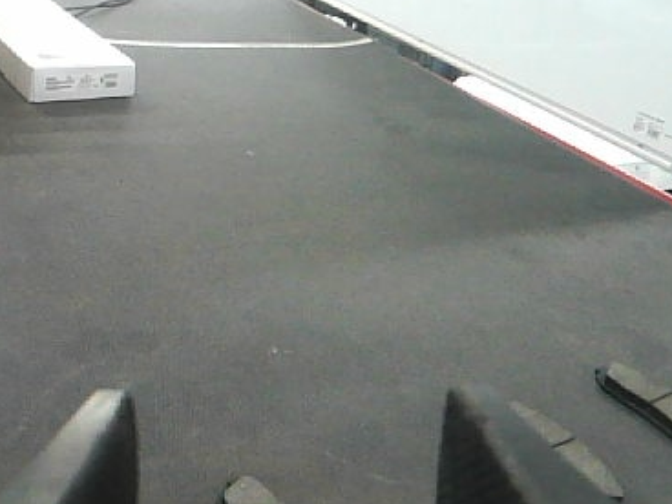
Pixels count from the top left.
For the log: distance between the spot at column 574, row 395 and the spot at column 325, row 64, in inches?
Approximately 35.5 inches.

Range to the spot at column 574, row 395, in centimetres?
69.8 centimetres.

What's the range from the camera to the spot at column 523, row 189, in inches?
Approximately 42.9 inches.

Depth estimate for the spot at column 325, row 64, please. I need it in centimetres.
It's 147.2 centimetres away.

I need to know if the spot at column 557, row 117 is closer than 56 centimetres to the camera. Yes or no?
No.

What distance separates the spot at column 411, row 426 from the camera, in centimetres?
Estimated at 63.2 centimetres.

